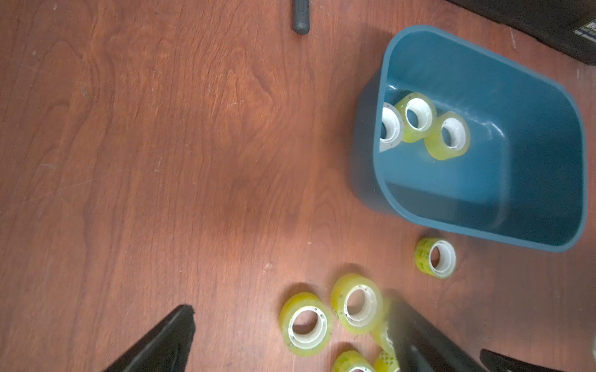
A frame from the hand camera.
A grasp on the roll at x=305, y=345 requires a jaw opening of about 1.8 in.
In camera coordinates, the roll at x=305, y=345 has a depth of 7.5 in.
